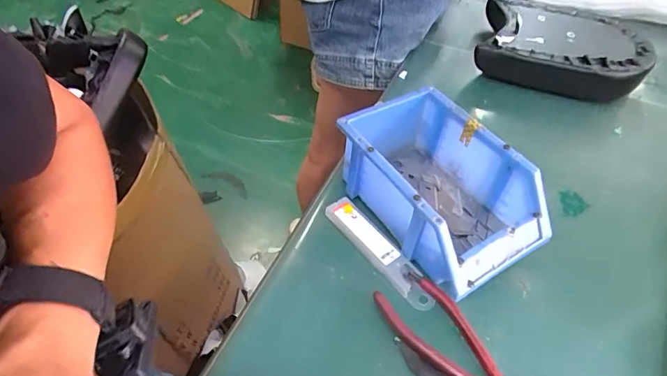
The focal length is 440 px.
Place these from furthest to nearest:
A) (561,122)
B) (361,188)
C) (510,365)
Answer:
(561,122)
(361,188)
(510,365)

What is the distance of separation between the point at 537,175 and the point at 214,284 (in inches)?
29.00

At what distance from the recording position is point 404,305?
37.0 centimetres

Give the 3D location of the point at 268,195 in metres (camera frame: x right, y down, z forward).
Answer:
(-0.200, 0.023, 1.363)

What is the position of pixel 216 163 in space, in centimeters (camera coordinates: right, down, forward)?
(-37.6, -8.0, 141.7)

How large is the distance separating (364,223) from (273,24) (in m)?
1.710

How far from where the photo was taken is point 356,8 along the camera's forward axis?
0.604 m

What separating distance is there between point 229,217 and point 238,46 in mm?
981

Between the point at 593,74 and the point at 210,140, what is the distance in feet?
3.914

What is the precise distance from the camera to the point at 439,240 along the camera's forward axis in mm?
343

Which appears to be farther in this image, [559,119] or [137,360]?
[559,119]

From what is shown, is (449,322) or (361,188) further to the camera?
(361,188)

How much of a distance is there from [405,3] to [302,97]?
1191 millimetres

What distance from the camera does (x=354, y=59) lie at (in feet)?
2.080

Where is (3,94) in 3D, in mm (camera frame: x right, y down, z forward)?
(-182, -51, 243)

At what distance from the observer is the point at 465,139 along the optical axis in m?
0.430

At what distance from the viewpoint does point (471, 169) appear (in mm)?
441

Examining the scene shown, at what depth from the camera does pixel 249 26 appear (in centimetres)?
201.7

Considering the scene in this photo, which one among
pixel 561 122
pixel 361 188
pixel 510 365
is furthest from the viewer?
pixel 561 122

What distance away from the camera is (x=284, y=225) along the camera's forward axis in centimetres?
130.7

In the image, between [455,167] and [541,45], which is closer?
[455,167]

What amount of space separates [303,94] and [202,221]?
1007 millimetres

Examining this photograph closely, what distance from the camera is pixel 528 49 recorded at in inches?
21.94
